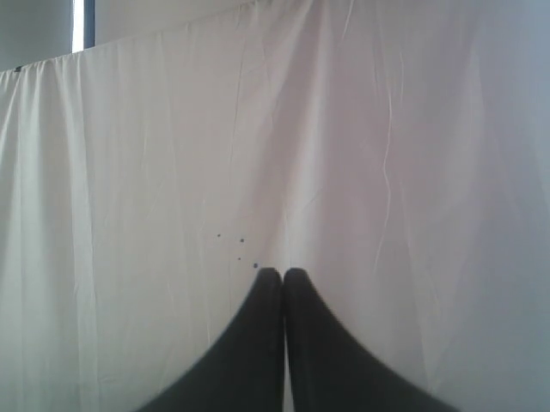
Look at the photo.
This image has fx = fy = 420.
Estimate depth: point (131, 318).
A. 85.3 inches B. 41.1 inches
B
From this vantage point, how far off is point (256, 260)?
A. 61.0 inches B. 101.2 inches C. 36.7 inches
C
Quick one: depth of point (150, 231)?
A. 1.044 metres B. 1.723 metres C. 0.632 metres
A
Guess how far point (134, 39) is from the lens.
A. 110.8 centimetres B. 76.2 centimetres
A
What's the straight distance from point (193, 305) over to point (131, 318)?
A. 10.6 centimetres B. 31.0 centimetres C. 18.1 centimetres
C
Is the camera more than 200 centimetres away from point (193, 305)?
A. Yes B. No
B
